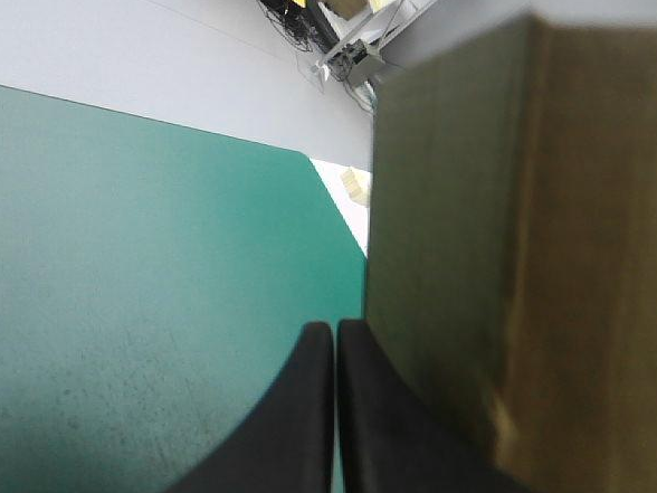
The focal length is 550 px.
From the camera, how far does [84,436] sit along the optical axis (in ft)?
1.40

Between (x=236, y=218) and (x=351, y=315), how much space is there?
8.85 inches

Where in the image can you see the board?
[535,256]

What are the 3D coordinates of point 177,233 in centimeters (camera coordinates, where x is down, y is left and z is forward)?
(-1.5, 16.9, 61.8)

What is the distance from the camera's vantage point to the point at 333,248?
2.893 ft

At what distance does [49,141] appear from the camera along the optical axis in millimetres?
547

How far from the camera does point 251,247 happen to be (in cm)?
71.3

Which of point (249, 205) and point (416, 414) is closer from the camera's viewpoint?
point (416, 414)

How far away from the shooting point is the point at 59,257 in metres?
0.49

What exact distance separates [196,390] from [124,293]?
0.11 metres

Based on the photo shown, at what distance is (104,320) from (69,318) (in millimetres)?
31

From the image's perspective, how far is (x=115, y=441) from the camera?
443 millimetres

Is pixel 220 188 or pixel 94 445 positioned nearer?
pixel 94 445

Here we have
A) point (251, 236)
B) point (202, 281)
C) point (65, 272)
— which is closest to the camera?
point (65, 272)

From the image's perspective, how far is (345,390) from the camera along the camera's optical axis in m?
0.10

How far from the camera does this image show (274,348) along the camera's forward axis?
0.64 m

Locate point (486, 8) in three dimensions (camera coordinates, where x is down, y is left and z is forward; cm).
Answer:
(-161.1, -106.7, 367.6)

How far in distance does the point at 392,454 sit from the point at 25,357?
426 mm
